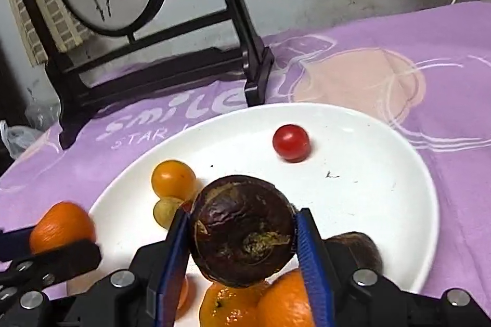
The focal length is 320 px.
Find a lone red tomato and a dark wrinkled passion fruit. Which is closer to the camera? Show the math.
Lone red tomato: at (290, 142), depth ≈ 25.5 cm
Dark wrinkled passion fruit: at (242, 232), depth ≈ 10.5 cm
Depths: 10.5 < 25.5
Closer: dark wrinkled passion fruit
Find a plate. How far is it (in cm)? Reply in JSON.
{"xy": [380, 172], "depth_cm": 21.2}
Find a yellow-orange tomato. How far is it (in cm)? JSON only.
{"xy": [173, 181], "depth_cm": 24.6}
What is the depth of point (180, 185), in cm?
24.7
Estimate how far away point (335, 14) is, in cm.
94.6
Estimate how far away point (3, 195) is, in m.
0.384
